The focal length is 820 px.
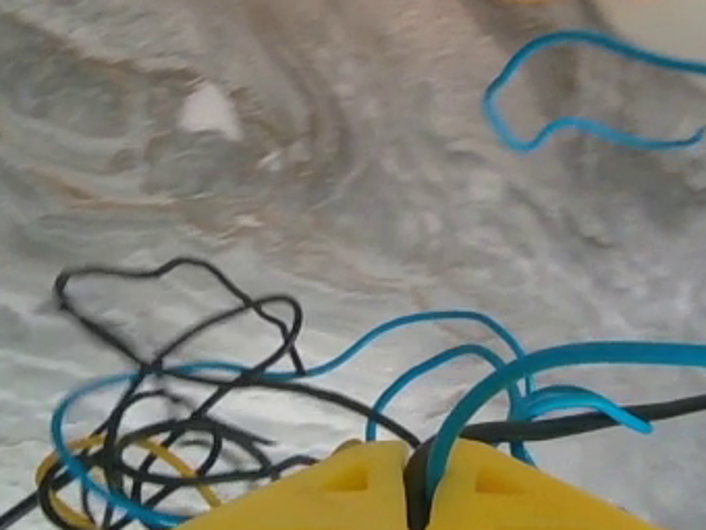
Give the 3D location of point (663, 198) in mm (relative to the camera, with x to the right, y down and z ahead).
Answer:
(170, -36, 436)

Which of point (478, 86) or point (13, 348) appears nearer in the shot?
point (13, 348)

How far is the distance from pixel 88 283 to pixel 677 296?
0.327 meters

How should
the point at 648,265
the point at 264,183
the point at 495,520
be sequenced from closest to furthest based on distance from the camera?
the point at 495,520
the point at 264,183
the point at 648,265

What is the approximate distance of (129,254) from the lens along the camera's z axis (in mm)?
244

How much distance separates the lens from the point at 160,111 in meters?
0.250

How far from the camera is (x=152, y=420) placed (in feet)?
0.818

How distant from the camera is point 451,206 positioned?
0.331 m

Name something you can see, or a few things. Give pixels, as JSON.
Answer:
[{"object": "blue cable", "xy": [684, 350]}]

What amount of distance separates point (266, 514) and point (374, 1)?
0.260 metres

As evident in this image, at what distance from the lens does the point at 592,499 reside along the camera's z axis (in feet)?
0.252

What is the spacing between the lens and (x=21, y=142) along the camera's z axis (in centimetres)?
22.4

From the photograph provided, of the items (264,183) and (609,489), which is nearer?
(264,183)

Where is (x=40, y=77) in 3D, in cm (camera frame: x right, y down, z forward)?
(-8.7, -5.2, 22.7)

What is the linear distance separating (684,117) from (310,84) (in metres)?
0.265

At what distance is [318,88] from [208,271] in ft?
0.254

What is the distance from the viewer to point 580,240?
385 mm

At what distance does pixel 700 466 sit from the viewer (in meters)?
0.453
